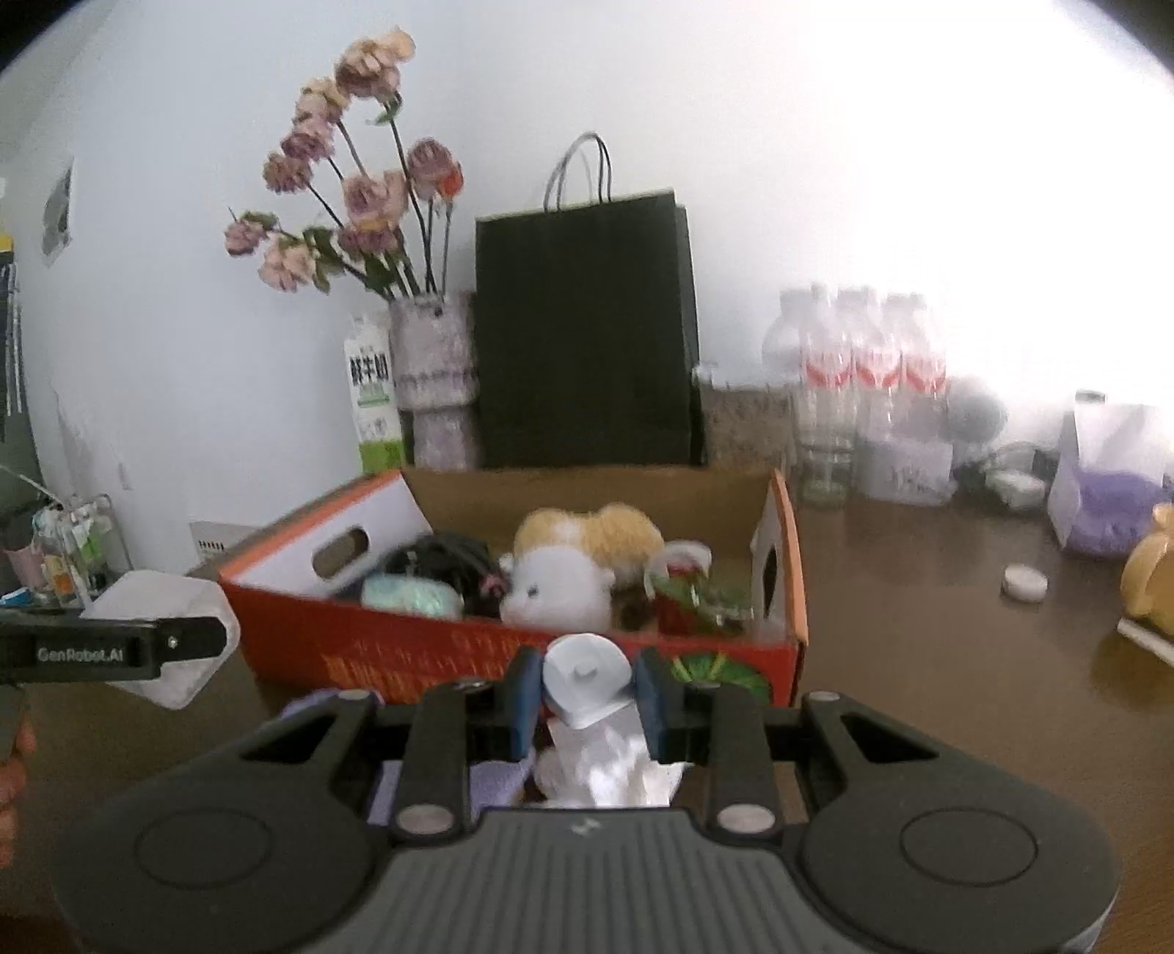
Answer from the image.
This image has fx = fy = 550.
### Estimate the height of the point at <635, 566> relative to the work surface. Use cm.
roughly 3.0 cm

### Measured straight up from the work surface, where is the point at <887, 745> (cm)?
roughly 13.4 cm

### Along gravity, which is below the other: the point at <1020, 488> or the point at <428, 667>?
the point at <1020, 488>

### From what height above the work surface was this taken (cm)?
roughly 19.6 cm

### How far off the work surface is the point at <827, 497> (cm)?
roughly 0.0 cm

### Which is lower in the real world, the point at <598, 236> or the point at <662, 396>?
the point at <662, 396>

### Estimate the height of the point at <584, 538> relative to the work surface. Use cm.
roughly 5.4 cm

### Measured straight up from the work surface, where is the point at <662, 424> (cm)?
roughly 6.6 cm

